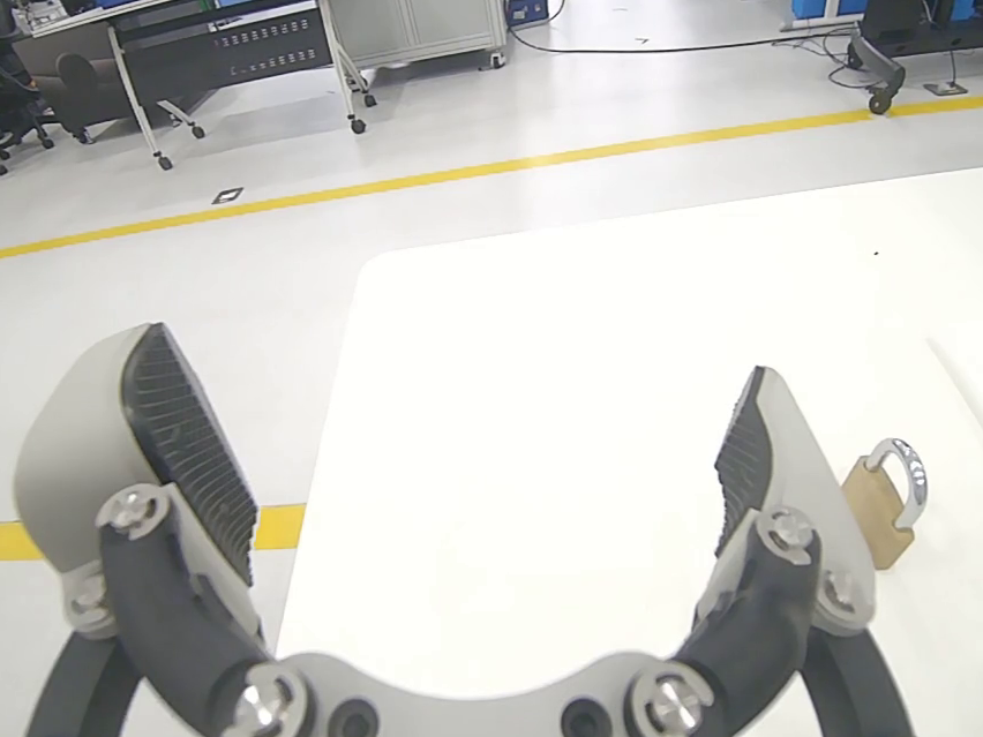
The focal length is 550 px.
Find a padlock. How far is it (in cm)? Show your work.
Location: (887, 521)
Endpoints: (871, 452), (911, 542)
Apparent size = √((911 − 871)² + (542 − 452)²) = 98 px
Real size ≈ 4.6 cm
Depth = focal length × real size / apparent size = 550 × 4.6 / 98 = 25.8 cm
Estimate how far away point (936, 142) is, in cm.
175.5
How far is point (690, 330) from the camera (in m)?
0.385
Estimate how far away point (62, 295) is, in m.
2.064
